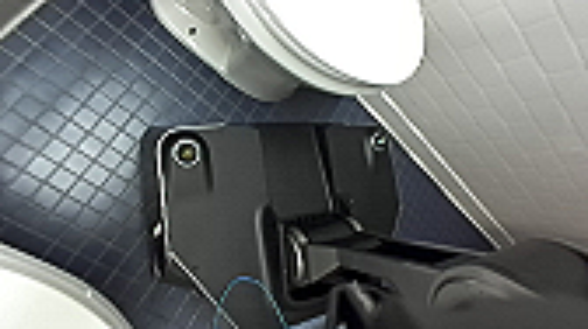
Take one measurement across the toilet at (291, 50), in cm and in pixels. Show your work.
Real size ≈ 61.7 cm
Opposite edges: (194, 50), (421, 50)
Size in pixels = 421 − 194 = 227 px
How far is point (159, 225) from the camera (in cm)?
61.6
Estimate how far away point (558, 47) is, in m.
0.717
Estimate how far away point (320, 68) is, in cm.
59.6
